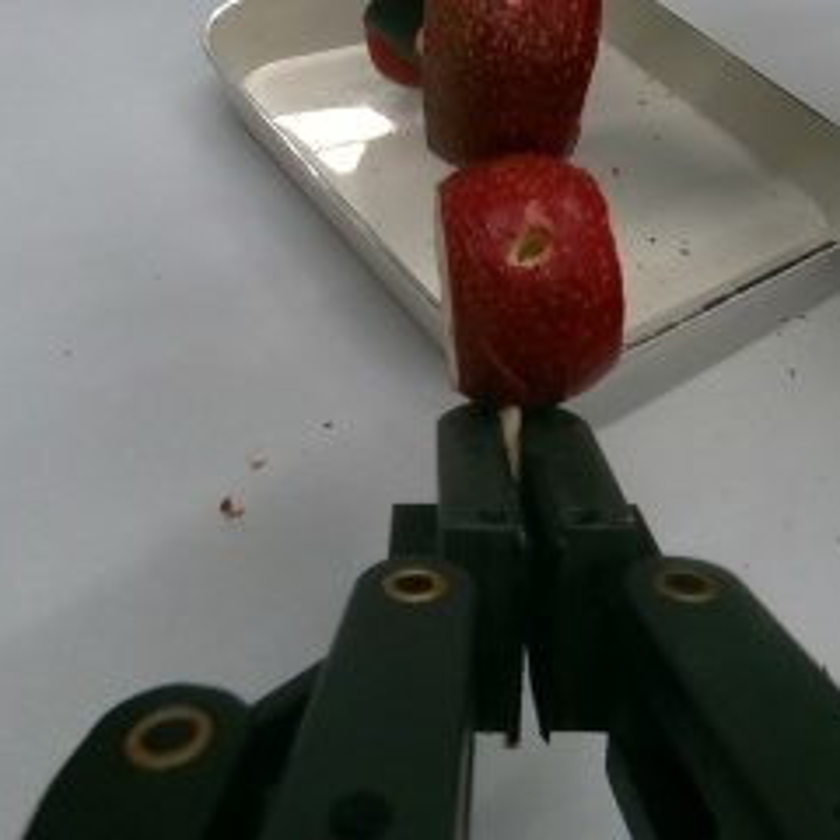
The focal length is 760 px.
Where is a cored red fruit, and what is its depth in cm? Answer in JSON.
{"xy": [526, 250], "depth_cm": 8.7}
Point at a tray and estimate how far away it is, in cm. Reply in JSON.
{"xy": [743, 187], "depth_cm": 22.1}
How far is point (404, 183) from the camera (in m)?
0.20
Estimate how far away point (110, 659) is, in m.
0.12
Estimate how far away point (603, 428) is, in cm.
16.1
